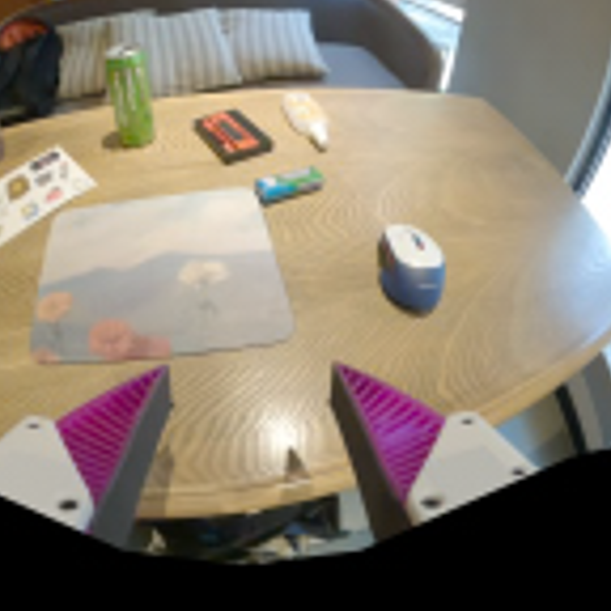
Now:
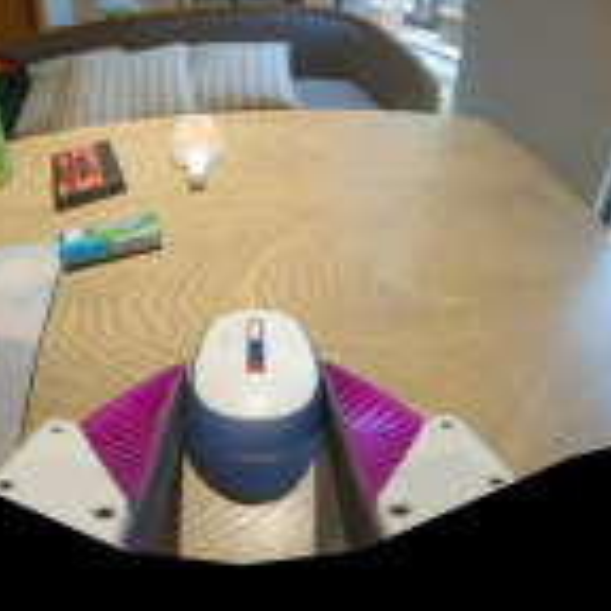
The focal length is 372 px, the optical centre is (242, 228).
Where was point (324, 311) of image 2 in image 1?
[421, 223]
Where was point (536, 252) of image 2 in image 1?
[522, 199]
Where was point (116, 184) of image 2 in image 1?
[268, 146]
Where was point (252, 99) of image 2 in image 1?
[287, 63]
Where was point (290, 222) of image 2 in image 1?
[387, 174]
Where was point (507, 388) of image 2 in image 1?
[512, 265]
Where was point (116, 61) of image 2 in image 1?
[155, 23]
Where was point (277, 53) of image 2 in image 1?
[302, 20]
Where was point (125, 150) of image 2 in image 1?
[248, 118]
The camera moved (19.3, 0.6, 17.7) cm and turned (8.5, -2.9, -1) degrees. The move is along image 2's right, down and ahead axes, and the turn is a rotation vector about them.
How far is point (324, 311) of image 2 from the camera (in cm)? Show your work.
In image 1: (421, 223)
Lens distortion: too large to triangulate
Estimated depth ≈ 24.1 cm
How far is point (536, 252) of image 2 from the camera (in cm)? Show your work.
In image 1: (522, 199)
Lens distortion: too large to triangulate
Estimated depth ≈ 27.3 cm
